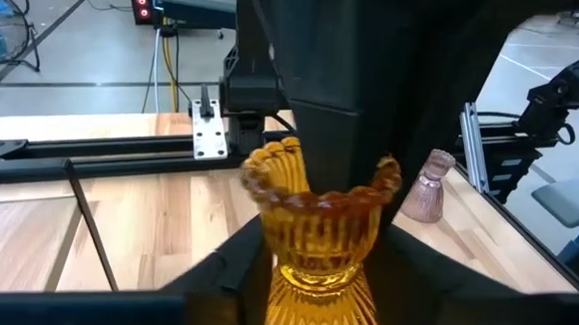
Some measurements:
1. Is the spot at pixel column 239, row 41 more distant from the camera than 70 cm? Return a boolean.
false
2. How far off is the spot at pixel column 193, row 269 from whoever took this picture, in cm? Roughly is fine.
7
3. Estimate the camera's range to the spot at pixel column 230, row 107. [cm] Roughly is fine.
43
